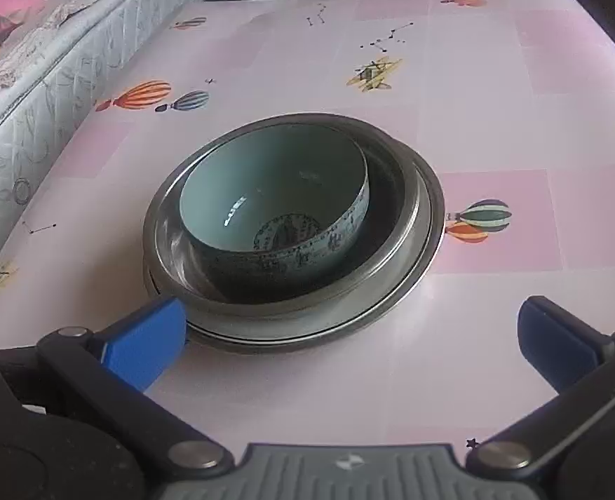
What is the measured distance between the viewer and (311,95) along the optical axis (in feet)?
1.665

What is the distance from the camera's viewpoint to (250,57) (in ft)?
1.976

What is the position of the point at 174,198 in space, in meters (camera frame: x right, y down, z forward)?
(-0.089, -0.033, 0.341)

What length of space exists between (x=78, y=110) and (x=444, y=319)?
871 millimetres

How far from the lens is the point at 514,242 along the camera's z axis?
0.322 metres

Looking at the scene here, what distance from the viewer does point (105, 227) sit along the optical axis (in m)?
0.433

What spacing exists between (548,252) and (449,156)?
0.123 m

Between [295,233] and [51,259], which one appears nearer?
[295,233]

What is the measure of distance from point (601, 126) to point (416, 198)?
20.9 centimetres

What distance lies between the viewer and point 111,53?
101.9 centimetres

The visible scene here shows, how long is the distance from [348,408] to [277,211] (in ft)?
0.469

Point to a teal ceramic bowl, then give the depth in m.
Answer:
[275, 207], 0.355 m

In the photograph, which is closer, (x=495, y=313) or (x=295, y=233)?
(x=495, y=313)

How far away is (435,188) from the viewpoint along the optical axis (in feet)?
1.038

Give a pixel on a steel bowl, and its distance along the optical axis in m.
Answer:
(399, 207), 0.298 m

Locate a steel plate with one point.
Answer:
(285,333)

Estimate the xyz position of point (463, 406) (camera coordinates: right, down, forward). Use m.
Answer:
(0.080, 0.084, 0.260)

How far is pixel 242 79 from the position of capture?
1.858 ft

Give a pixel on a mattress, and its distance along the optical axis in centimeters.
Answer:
(13,130), 75.9 centimeters

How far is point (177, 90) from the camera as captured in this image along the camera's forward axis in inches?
22.97

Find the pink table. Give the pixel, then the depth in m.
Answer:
[587,142], 0.366 m

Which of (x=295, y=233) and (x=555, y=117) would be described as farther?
(x=555, y=117)
